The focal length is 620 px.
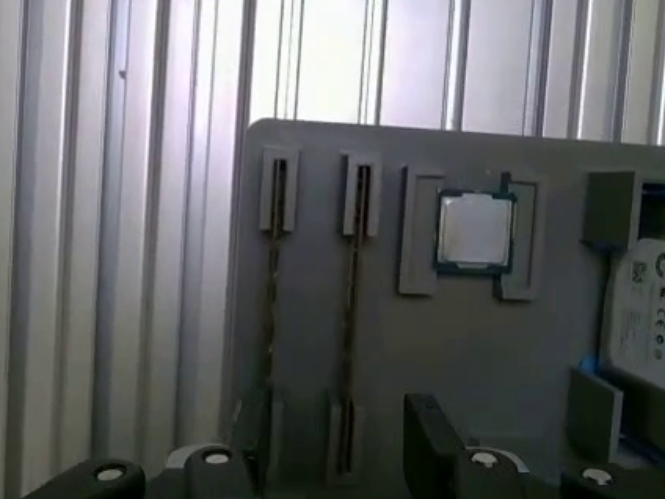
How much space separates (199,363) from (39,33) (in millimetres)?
171

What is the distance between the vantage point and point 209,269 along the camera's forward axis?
11.41 inches

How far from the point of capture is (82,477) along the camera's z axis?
0.10 metres

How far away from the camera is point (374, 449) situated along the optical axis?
29.7 cm

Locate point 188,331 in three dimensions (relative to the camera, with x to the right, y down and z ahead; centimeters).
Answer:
(-6.8, 3.9, 29.2)

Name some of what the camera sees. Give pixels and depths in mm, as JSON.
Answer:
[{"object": "ram", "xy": [350, 306], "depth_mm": 286}, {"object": "blue bracket", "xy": [592, 366], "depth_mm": 302}, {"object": "square silver CPU chip", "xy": [477, 228], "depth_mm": 280}]

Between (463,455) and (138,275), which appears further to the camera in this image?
(138,275)

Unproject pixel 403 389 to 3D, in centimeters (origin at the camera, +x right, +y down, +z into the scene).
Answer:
(3.3, 6.5, 29.3)

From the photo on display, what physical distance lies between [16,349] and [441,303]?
0.659 ft

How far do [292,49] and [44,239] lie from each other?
0.15m

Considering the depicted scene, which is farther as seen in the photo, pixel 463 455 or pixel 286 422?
pixel 286 422

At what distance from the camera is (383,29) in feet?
0.94

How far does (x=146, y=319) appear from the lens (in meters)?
0.29

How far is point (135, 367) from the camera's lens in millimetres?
291

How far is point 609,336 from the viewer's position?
0.29 metres

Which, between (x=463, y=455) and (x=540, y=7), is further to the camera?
(x=540, y=7)

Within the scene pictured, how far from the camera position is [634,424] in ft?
0.89

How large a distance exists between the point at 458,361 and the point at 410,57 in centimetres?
14.4
